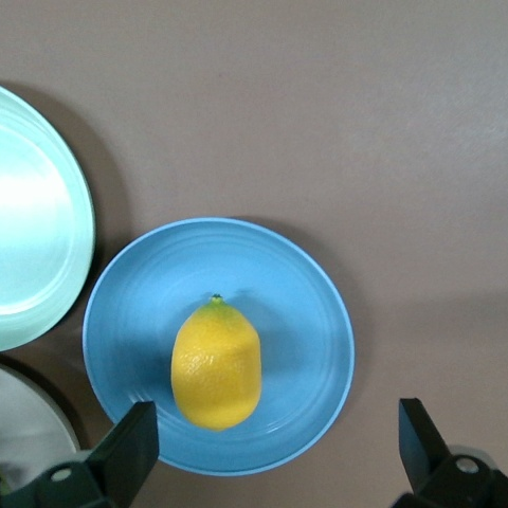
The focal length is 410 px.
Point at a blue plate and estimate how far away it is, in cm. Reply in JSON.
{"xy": [294, 302], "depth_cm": 29.6}
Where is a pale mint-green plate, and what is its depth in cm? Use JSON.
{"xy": [7, 234], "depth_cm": 29.3}
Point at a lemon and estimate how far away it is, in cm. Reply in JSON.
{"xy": [216, 365], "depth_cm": 25.0}
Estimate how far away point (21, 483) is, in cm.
32.1
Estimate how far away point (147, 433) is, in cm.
14.0
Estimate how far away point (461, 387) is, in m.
0.315
